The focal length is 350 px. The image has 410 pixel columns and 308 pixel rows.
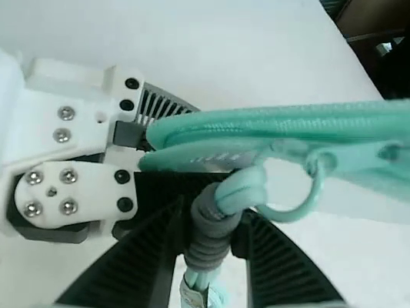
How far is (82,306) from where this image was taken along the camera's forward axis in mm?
81

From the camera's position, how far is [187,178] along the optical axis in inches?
6.63

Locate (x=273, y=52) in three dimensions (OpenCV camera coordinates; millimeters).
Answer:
(94, -140, 477)

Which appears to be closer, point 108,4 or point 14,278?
point 14,278

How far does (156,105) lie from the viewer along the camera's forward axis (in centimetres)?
19.5

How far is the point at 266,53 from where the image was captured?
472 millimetres

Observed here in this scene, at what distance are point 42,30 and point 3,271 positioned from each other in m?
0.243

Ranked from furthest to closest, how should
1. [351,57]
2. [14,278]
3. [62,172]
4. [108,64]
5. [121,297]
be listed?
[351,57] > [108,64] > [14,278] > [62,172] > [121,297]

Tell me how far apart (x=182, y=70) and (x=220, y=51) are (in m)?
0.066

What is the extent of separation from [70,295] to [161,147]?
9.2cm

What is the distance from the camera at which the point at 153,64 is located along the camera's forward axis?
40.2 centimetres

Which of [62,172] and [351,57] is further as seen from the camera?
[351,57]

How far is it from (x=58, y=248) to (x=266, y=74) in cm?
31.7

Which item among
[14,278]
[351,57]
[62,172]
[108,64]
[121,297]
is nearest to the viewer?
[121,297]

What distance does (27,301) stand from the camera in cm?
27.3

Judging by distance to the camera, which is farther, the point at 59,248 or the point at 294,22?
the point at 294,22

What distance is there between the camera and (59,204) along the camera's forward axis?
142mm

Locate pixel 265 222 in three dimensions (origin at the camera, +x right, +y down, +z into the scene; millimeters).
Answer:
(21, 24, 122)

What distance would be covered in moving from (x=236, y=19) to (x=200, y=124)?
0.373 meters

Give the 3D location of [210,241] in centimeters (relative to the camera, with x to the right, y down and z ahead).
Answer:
(0.2, 3.2, 12.6)

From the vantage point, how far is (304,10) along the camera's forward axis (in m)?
0.534

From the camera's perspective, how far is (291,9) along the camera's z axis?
0.524 meters

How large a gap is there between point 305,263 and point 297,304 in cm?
1.8
